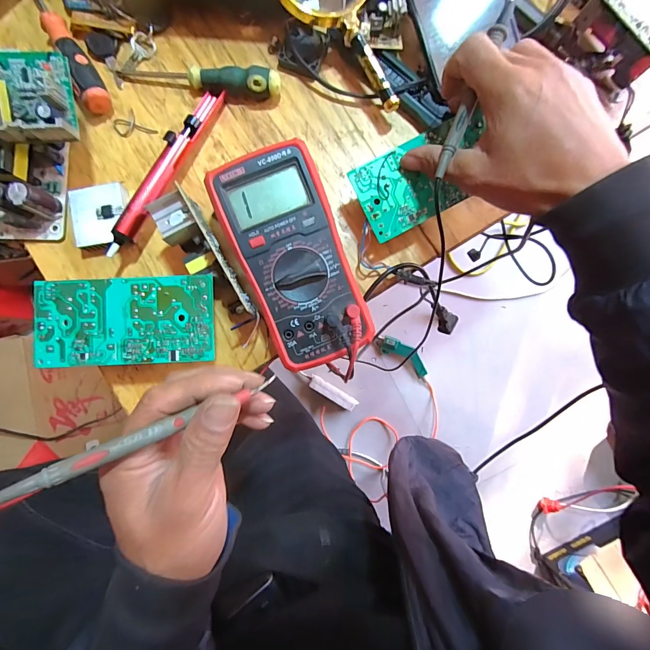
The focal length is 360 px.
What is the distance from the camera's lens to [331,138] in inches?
13.62

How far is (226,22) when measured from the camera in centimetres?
34.7

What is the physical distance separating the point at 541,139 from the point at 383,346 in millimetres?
665

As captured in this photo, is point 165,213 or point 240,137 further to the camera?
point 240,137

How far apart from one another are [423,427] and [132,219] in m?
0.780

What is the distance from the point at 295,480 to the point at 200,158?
414mm

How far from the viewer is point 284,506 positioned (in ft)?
1.516

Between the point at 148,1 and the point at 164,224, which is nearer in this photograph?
the point at 164,224

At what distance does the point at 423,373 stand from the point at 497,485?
34.8 cm

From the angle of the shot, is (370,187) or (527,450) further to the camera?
(527,450)

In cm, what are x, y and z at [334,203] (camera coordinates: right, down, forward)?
(0.9, -11.8, 34.5)

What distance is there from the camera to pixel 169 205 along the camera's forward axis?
29.4 cm

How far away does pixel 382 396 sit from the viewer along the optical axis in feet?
2.913

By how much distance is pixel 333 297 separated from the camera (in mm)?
303

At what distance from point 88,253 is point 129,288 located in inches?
3.50

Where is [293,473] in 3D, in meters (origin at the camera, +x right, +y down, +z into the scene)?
(-0.045, 0.209, 0.504)

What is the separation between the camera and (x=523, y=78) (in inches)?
8.88

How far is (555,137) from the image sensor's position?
0.224 metres

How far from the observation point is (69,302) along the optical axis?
0.978 feet

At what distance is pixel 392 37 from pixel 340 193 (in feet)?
0.490

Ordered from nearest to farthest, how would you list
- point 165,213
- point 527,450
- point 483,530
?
point 165,213 → point 483,530 → point 527,450

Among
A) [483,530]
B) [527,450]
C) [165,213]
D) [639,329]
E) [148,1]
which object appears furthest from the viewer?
[527,450]

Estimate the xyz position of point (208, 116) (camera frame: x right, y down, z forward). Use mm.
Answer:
(-111, -198, 339)
